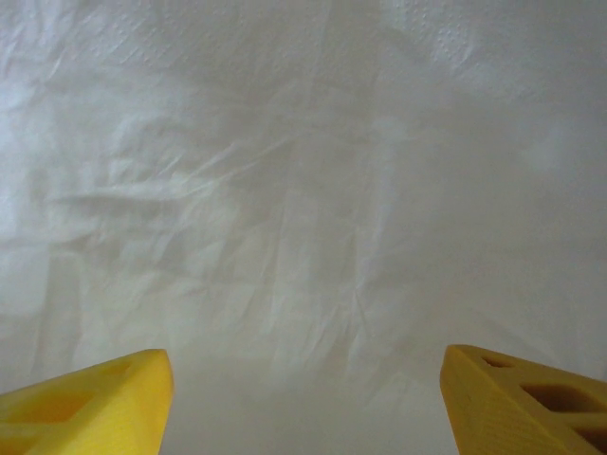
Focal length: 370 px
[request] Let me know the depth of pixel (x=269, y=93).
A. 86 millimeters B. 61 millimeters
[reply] A
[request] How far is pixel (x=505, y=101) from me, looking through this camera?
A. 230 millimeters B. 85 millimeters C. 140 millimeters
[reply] B
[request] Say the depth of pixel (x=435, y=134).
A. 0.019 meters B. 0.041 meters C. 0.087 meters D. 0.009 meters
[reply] C
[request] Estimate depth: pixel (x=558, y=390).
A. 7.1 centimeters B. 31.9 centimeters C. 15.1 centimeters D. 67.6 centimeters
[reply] A
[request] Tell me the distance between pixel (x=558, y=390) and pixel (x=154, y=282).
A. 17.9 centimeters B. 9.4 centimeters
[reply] B
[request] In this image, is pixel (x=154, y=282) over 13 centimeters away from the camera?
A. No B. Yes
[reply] A
